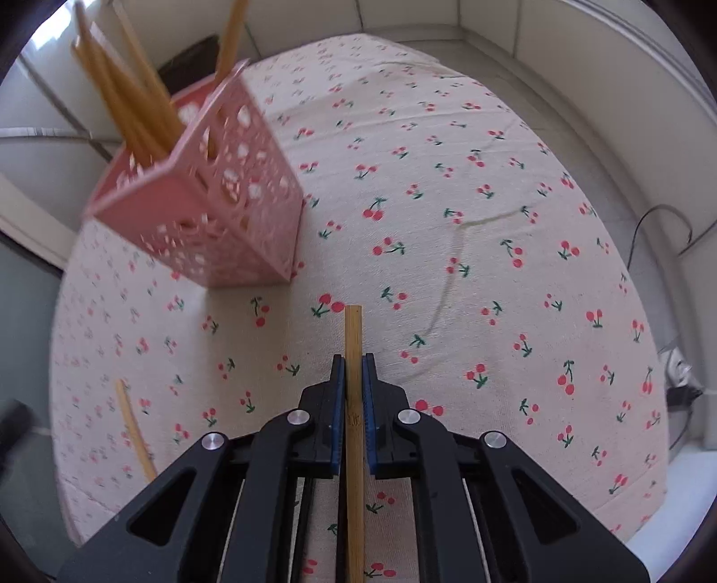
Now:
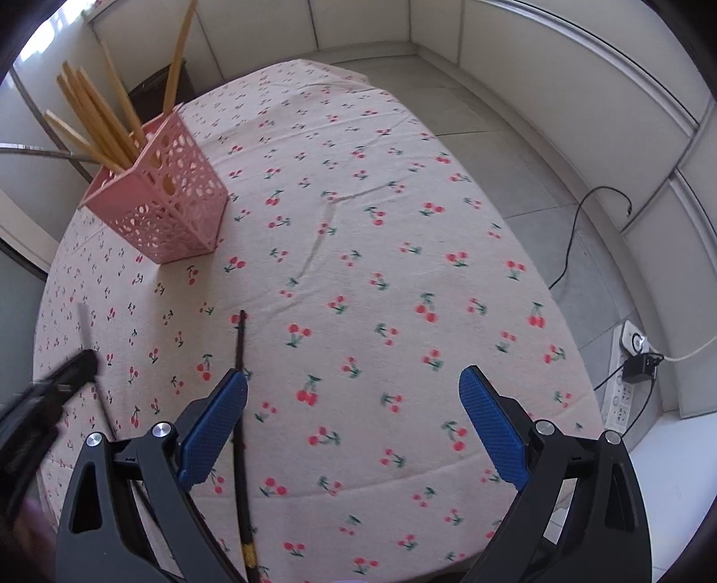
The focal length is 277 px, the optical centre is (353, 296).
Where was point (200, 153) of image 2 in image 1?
[269, 136]
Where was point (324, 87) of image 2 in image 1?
[405, 67]
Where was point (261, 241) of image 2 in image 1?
[366, 274]
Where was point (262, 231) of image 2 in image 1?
[365, 259]
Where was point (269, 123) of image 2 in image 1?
[347, 104]
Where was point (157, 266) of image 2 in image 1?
[203, 290]
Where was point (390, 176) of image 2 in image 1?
[520, 197]
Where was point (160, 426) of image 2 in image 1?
on the gripper
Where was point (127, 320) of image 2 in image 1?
[166, 360]
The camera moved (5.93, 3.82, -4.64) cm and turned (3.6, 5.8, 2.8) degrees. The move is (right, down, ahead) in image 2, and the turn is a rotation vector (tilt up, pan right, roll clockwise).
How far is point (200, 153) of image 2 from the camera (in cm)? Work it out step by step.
Match in image 1: (269, 136)
Lens distortion: too large to triangulate
Depth by eye: about 16.9 cm
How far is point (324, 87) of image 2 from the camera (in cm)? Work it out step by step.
Match in image 1: (405, 67)
Lens distortion: too large to triangulate
Depth by eye: about 28.2 cm
